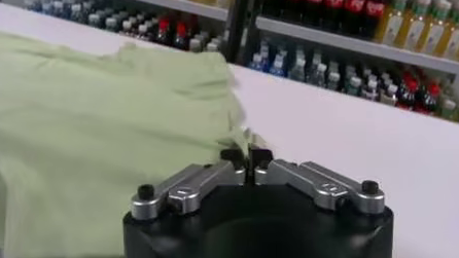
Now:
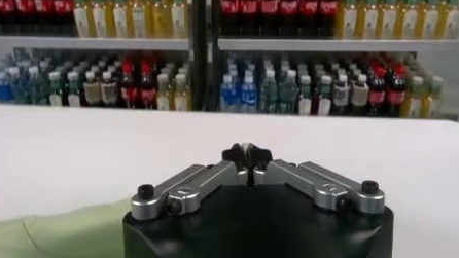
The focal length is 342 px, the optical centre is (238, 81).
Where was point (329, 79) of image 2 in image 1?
[359, 82]
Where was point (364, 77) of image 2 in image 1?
[395, 88]
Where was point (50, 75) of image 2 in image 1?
[90, 17]
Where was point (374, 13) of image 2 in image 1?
[420, 25]
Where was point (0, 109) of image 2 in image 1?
[43, 18]
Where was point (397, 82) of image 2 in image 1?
[428, 101]
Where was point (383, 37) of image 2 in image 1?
[424, 51]
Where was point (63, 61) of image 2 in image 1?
[104, 6]
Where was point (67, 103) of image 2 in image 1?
hidden
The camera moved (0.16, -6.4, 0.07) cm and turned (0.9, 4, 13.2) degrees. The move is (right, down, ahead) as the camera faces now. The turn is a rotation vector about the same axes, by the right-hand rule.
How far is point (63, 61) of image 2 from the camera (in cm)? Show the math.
In image 1: (104, 6)
Lens distortion: small
Without the rotation = (104, 6) rotated by (-0.9, -4, -13.2) degrees = (63, 46)
Shift in y = 46 − 61 = -15 px
Pixels from centre = 46 − 81 = -35 px
Depth = (focal length × move down − pixels from centre × move ahead) ÷ shift = (342 × (-6.4) − (-35) × 0.07) ÷ (-15) = (-2188.8 − (-2.45)) ÷ (-15) = -2186.35 ÷ (-15) = 145.8 cm
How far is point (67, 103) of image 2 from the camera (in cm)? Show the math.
In image 1: hidden, so can't triangulate
Estimated depth ≈ 137.7 cm
